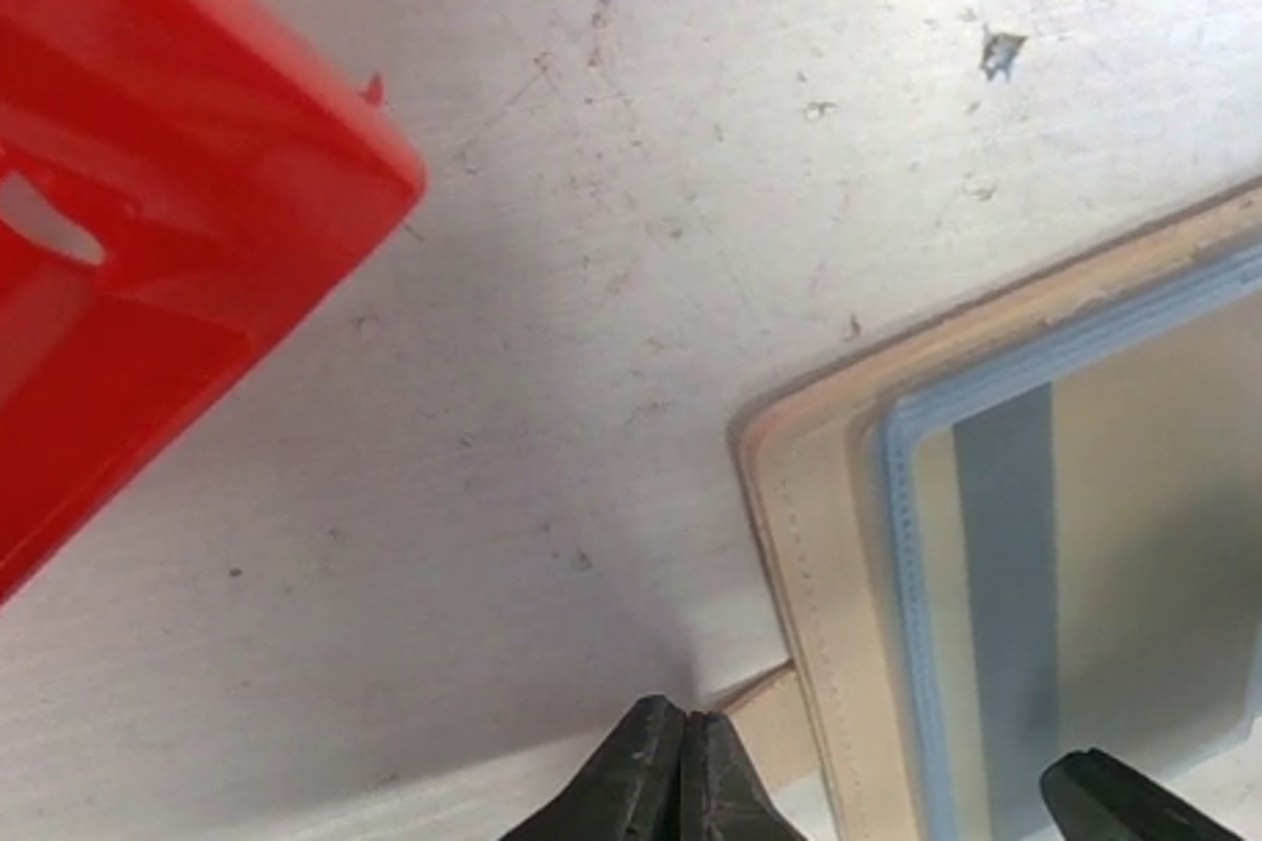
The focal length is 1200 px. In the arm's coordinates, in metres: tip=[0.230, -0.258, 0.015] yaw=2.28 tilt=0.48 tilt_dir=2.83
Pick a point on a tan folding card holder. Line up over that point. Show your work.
Tan folding card holder: at (822, 704)
Going straight down, the gripper lands at: (663, 695)
Offset right in the picture: about 0.023 m
Offset up in the picture: about -0.008 m
Picture right, in the arm's axes = (cos(yaw), sin(yaw)) = (cos(2.28), sin(2.28)) = (-0.651, 0.759)
Picture up, in the arm's axes = (-sin(yaw), cos(yaw)) = (-0.759, -0.651)
Move = offset right * picture right + offset up * picture up = 0.023 * (-0.651, 0.759) + (-0.008) * (-0.759, -0.651) = (-0.009, 0.023) m
Goal = tip + move = (0.230, -0.258) + (-0.009, 0.023) = (0.221, -0.235) m
Distance to move = sqrt((-0.009)^2 + 0.023^2) = 0.025 m
Lined up to begin with (within 0.02 m)? 0.025 >= 0.02, so no
